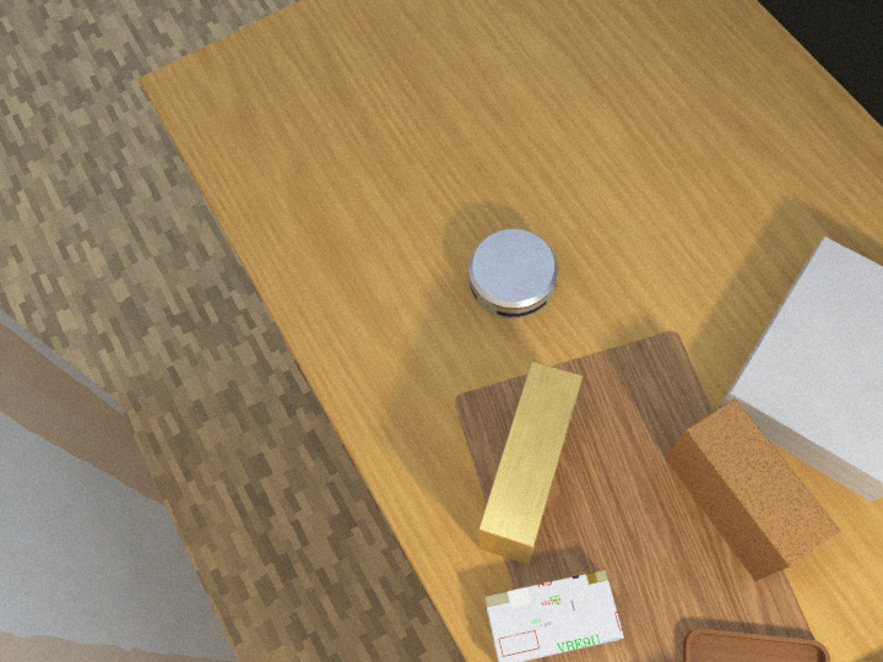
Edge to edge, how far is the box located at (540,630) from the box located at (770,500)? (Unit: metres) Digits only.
0.105
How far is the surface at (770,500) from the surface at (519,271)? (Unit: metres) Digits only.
0.299
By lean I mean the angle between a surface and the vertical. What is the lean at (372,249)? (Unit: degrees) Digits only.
90
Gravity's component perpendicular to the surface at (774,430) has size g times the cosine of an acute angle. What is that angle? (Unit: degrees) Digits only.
90
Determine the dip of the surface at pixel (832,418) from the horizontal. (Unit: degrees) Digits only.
0
